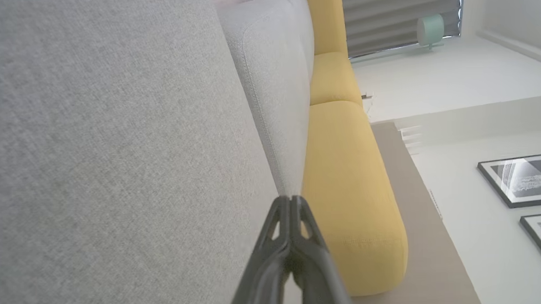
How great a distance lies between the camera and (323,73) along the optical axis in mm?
2201

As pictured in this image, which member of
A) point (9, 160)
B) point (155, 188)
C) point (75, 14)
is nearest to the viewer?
point (9, 160)

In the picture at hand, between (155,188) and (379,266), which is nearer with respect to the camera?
(155,188)

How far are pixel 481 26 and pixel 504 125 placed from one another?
2.041 m

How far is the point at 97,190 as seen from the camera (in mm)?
152

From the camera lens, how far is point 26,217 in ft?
0.389

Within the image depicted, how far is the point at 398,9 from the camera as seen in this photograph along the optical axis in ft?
10.969

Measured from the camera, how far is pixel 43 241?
12.3 centimetres

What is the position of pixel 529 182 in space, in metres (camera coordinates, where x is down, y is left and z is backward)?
(0.168, -1.479, -1.406)

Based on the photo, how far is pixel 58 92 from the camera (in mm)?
142

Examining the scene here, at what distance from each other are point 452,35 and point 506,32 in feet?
2.053

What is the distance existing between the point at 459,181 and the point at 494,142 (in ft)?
1.776

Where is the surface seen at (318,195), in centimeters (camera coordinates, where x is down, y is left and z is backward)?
(15.9, -17.4, -96.8)

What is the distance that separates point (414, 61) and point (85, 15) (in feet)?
11.062

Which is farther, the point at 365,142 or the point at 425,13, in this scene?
the point at 425,13

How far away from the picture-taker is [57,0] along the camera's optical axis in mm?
151

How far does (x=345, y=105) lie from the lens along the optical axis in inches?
63.47

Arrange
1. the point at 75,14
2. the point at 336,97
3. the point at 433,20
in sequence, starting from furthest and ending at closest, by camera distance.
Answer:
the point at 433,20
the point at 336,97
the point at 75,14

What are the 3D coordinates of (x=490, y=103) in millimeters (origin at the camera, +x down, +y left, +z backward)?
(-351, -1557, -1836)

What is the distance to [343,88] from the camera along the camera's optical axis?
1.836 m

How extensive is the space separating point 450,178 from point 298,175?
1325 millimetres

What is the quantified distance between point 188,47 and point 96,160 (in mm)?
159
